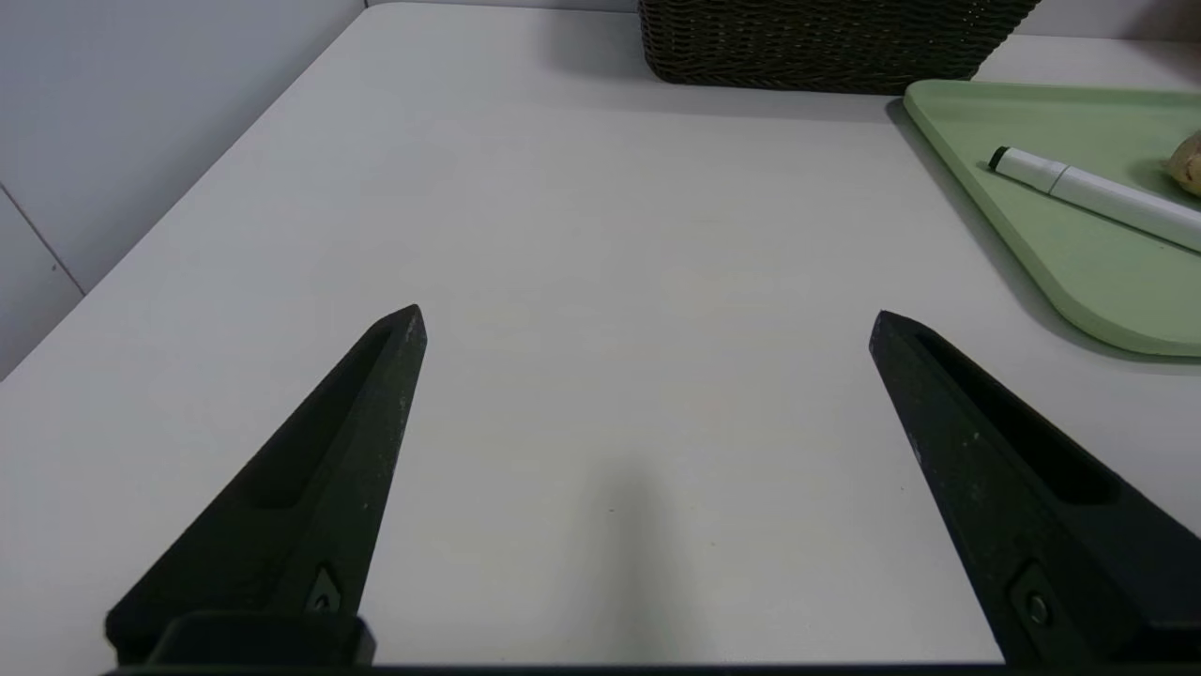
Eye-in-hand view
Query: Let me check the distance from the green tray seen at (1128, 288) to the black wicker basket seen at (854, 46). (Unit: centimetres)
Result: 23
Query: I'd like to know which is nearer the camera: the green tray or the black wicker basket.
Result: green tray
